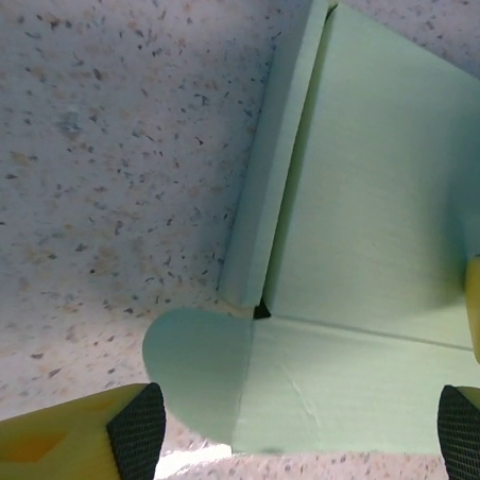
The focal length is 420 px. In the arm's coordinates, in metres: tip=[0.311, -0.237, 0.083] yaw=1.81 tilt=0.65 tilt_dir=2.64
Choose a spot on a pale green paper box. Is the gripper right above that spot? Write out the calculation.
Pale green paper box: pixel (400, 212)
Going straight down, the gripper lands at: (244, 364)
Gap right in the picture ≈ 0.056 m
Gap up in the picture ≈ 0.048 m
Picture right, in the arm's axes = (cos(yaw), sin(yaw)) = (cos(1.81), sin(1.81)) = (-0.237, 0.972)
Picture up, in the arm's axes = (-sin(yaw), cos(yaw)) = (-0.972, -0.237)
Move = gap right · picture right + gap up · picture up = 0.056 · (-0.237, 0.972) + 0.048 · (-0.972, -0.237) = (-0.060, 0.043) m
Target = tip + move = (0.311, -0.237) + (-0.060, 0.043) = (0.251, -0.194) m
Length of the move = √((-0.060)² + 0.043²) = 0.074 m
Lined up (within 0.02 m)? 0.074 ≥ 0.02, so no
